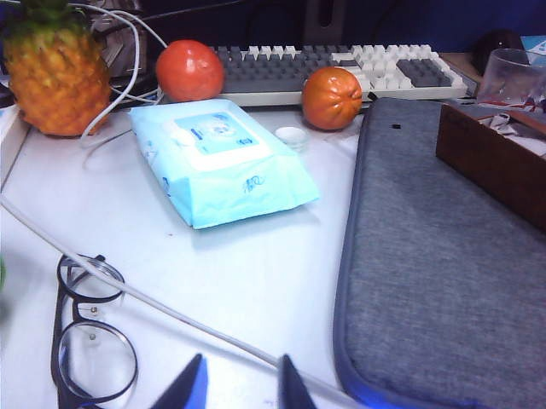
Q: Which is nearer to the camera, would you say: the sleeve near 444,256 or the case near 495,163?
A: the sleeve
Q: Which is nearer to the camera, would you say: point 229,350 or point 180,262?
A: point 229,350
Q: Which is nearer to the camera, would you say: point 336,180 or point 526,259?
A: point 526,259
Q: Which is nearer to the camera, would you say: point 265,31 or point 481,319?
A: point 481,319
Q: Compute the depth of point 367,128 in camera coordinates. Answer in cm.
A: 45.3 centimetres
Q: How far would I have to move to get from the sleeve near 444,256 to the case near 495,163 in a straight line, in cm?
A: 10.6 centimetres
Q: What is the Euclidean distance between point 526,259 and point 481,319, in cm?
A: 7.8 centimetres
